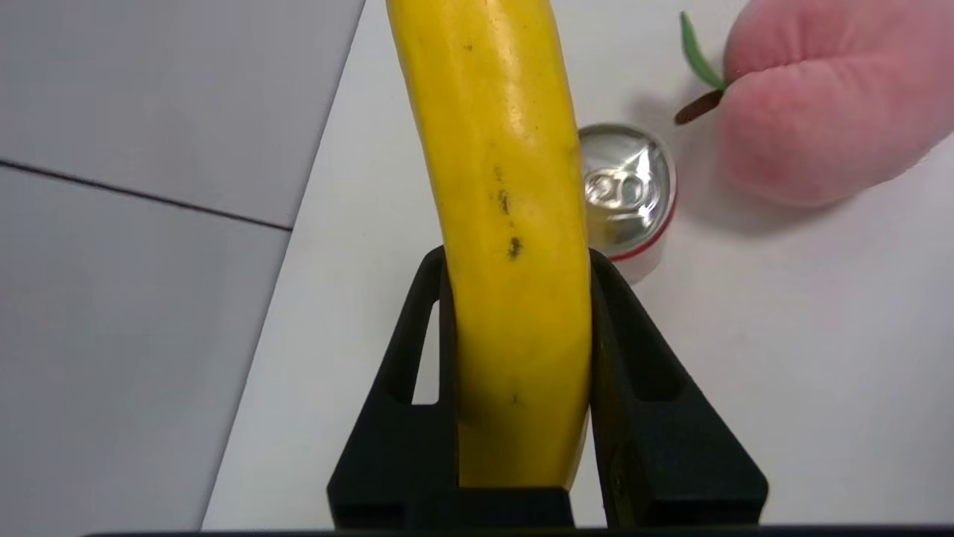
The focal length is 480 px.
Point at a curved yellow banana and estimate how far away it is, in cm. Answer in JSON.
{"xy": [478, 45], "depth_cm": 8.5}
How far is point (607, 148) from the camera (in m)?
0.20
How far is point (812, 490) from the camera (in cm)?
28.1
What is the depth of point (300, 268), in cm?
44.1
